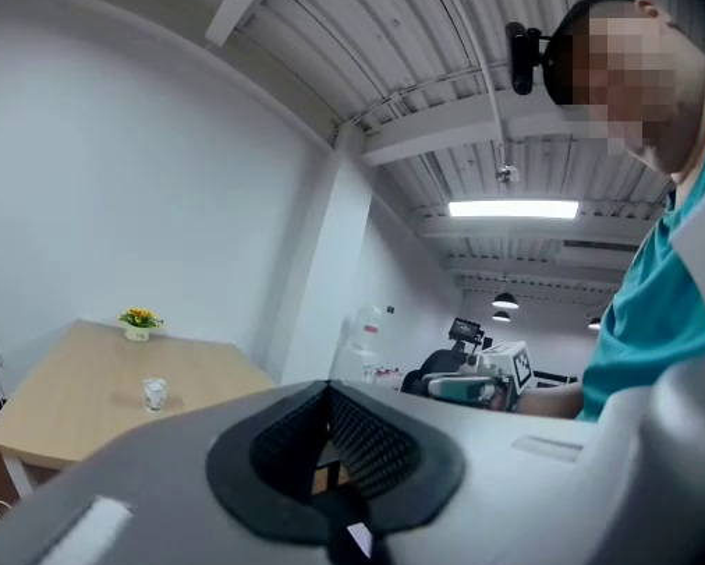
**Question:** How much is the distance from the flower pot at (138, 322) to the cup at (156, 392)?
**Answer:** 0.60 metres.

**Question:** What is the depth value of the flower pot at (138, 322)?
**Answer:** 0.72 metres.

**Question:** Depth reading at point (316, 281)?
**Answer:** 1.63 metres.

